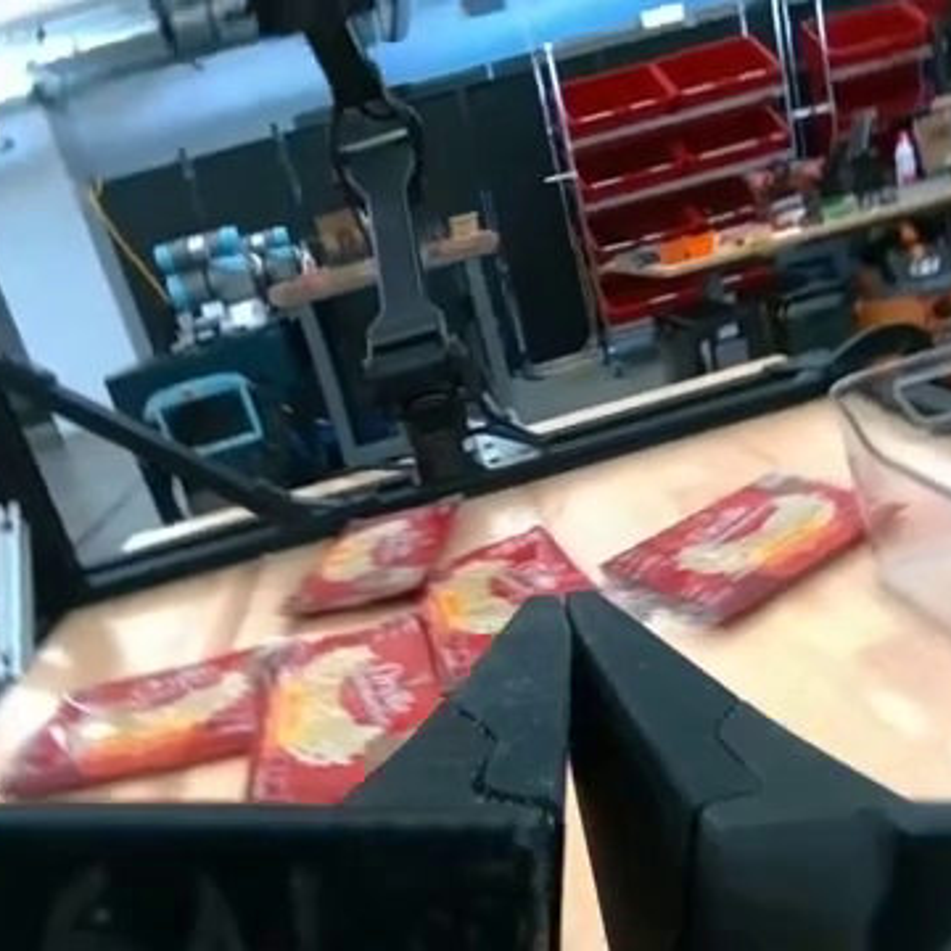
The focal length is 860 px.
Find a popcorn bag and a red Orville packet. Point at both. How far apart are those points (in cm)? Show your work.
Popcorn bag: at (162, 722), depth ≈ 48.9 cm
Red Orville packet: at (355, 690), depth ≈ 46.3 cm
Offset across the image ≈ 11.7 cm
Depth offset = 48.9 − 46.3 = 2.6 cm
Straight-line distance = √(offset across the image² + depth offset²) = √(11.7² + 2.6²) = 12.0 cm
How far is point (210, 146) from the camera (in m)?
4.424
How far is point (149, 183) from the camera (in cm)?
445.7
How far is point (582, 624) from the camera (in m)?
0.094
